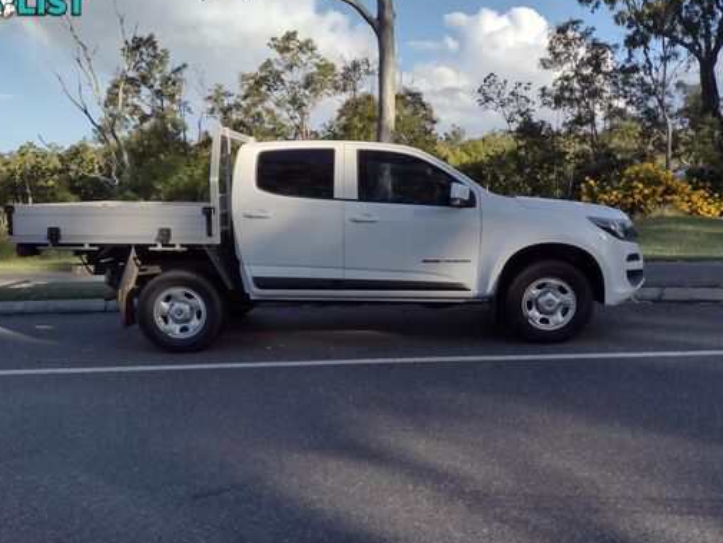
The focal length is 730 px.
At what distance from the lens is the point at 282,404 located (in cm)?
533

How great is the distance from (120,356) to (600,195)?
18129mm

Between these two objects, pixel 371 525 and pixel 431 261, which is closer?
pixel 371 525

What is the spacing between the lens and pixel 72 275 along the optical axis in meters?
12.9

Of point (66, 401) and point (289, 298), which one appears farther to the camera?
point (289, 298)

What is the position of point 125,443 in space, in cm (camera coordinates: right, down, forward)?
(-148, 108, 459)

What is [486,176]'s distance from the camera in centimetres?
2571

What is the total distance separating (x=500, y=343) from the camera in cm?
713

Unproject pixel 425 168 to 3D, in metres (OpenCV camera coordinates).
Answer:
(0.62, -0.99, 7.04)

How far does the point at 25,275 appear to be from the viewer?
1304 centimetres

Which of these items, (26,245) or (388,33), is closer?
(26,245)

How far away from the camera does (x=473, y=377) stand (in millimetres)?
5922

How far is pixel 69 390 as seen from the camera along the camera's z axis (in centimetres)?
585

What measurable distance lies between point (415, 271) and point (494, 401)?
6.64 ft

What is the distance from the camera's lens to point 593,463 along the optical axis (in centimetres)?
410

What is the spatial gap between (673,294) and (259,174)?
577 centimetres

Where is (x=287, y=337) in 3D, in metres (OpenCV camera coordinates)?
(-0.78, 0.69, 7.69)

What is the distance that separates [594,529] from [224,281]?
4613mm

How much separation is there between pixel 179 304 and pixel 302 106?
23.4 m

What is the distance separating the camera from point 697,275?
35.5 feet

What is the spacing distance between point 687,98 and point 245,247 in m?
32.3

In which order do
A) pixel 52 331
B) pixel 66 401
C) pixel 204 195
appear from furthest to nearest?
pixel 204 195 → pixel 52 331 → pixel 66 401

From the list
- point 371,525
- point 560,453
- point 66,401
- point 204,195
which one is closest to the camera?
point 371,525
